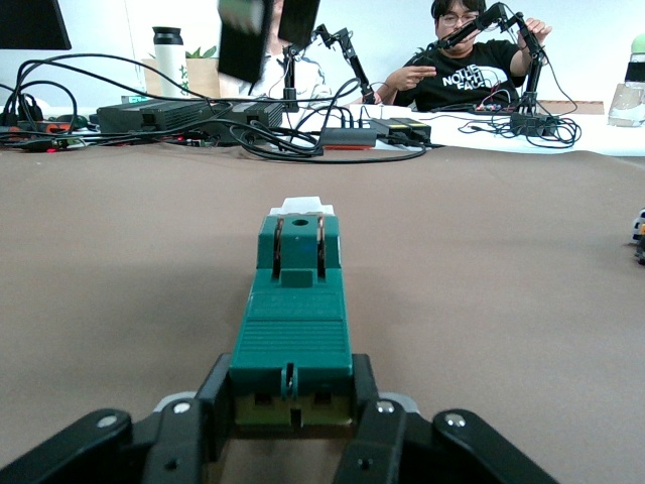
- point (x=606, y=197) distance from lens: 40.8 centimetres
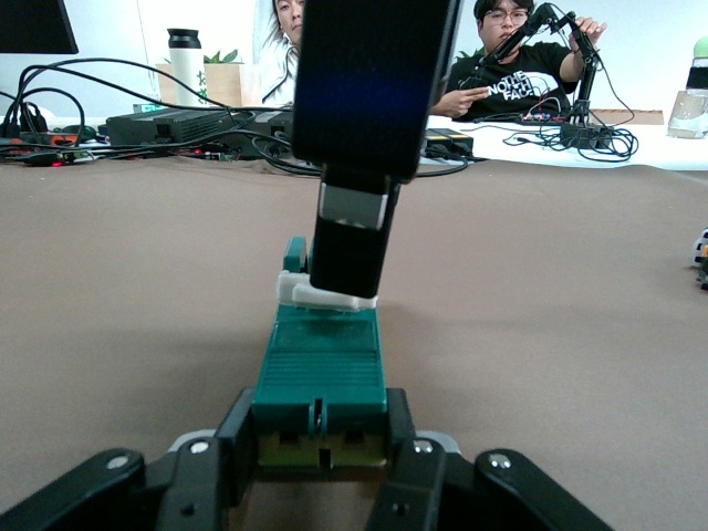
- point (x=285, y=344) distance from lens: 16.1 centimetres
